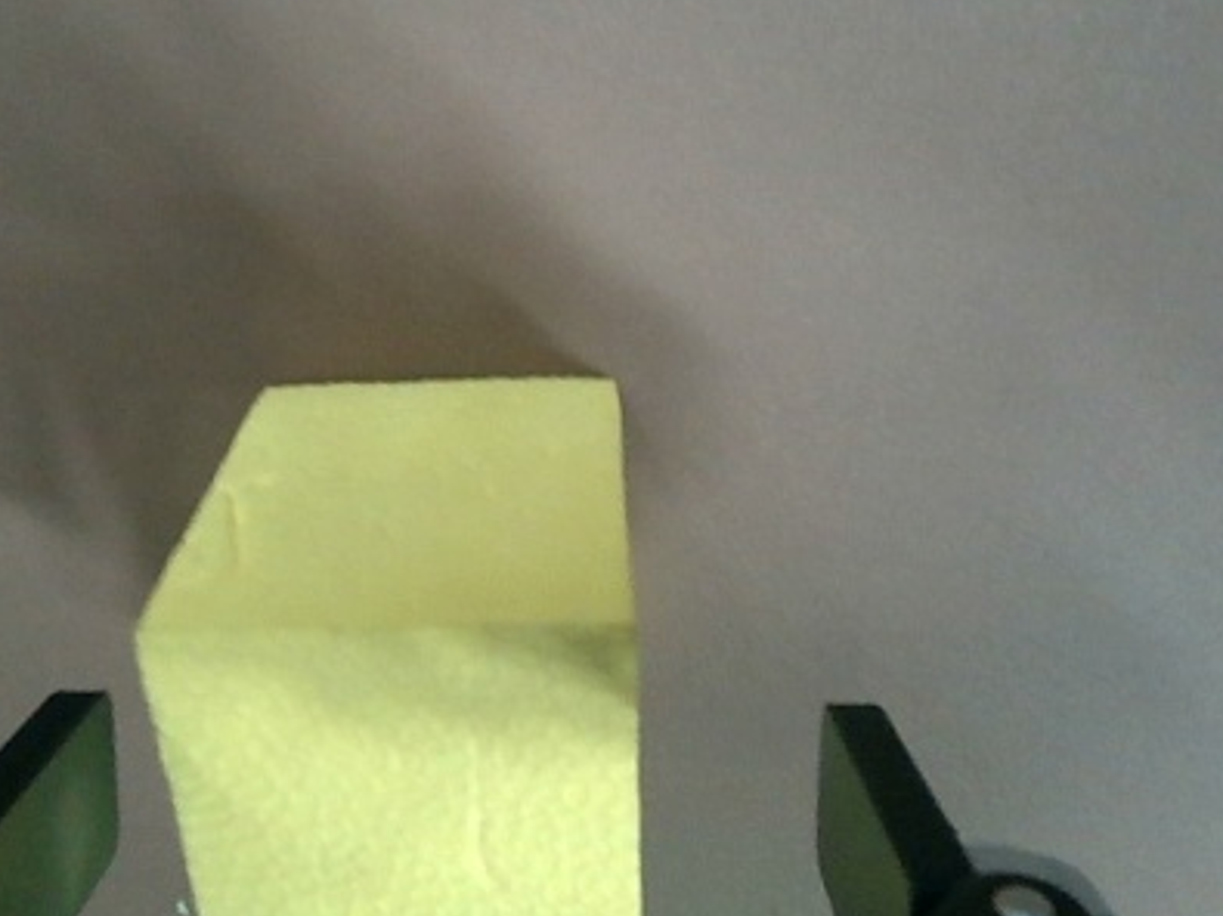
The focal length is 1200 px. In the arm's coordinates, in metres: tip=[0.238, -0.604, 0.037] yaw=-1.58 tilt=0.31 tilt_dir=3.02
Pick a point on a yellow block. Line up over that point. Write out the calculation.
Yellow block: at (388, 651)
Spot straight below the gripper: (470, 763)
Gap right in the image ~ -0.006 m
Gap up in the image ~ 0.034 m
Image right, in the arm's axes = (cos(yaw), sin(yaw)) = (cos(-1.58), sin(-1.58)) = (-0.009, -1.000)
Image up, in the arm's axes = (-sin(yaw), cos(yaw)) = (1.000, -0.009)
Move = gap right * image right + gap up * image up = -0.006 * (-0.009, -1.000) + 0.034 * (1.000, -0.009) = (0.034, 0.006) m
Goal = tip + move = (0.238, -0.604) + (0.034, 0.006) = (0.272, -0.598) m
Distance to move = sqrt(0.034**2 + 0.006**2) = 0.035 m
Lined up to begin with (within 0.02 m)? 0.035 >= 0.02, so no
